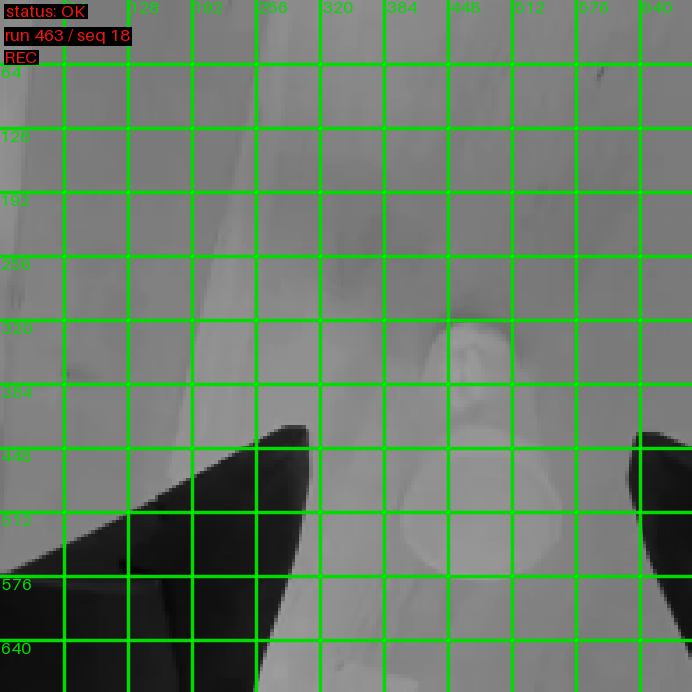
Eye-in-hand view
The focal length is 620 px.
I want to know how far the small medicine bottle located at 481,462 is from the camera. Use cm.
About 10 cm

